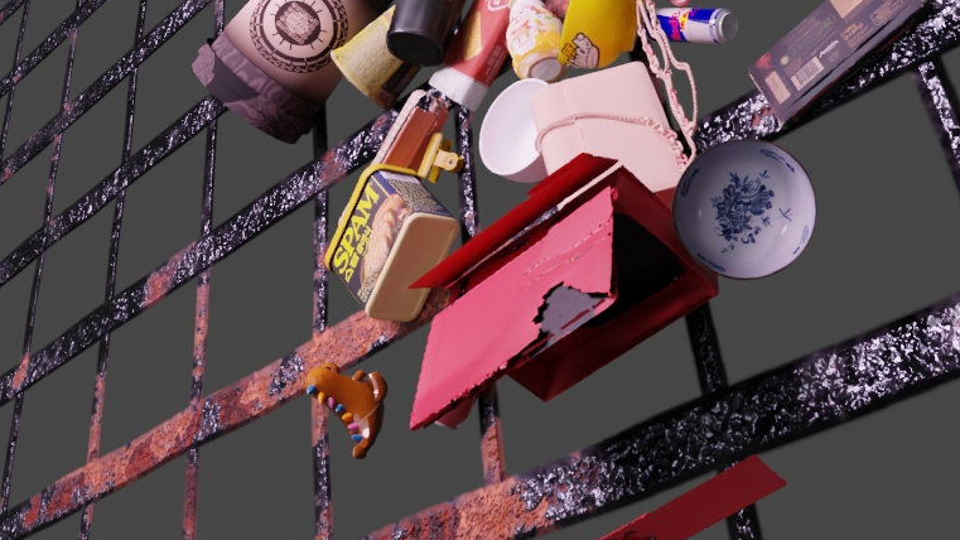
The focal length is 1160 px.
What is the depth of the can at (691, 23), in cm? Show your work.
Edges: (658, 23), (736, 24)
True size ≈ 7.3 cm
Size in the image = √((736 - 658)² + (24 - 23)²) = 78 px
Depth = focal length × true size / size in the image = 1160 × 7.3 / 78 = 108.6 cm
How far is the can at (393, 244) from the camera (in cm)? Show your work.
Edges: (422, 180), (360, 305)
True size ≈ 14.8 cm
Size in the image = √((422 - 360)² + (305 - 180)²) = 140 px
Depth = focal length × true size / size in the image = 1160 × 14.8 / 140 = 122.6 cm
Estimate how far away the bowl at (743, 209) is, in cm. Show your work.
Edges: (671, 208), (816, 208)
True size ≈ 11.8 cm
Size in the image = 816 - 671 = 145 px
Depth = focal length × true size / size in the image = 1160 × 11.8 / 145 = 94.4 cm
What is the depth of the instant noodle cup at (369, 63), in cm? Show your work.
Edges: (331, 58), (394, 10)
True size ≈ 9.4 cm
Size in the image = √((394 - 331)² + (58 - 10)²) = 79 px
Depth = focal length × true size / size in the image = 1160 × 9.4 / 79 = 138.0 cm
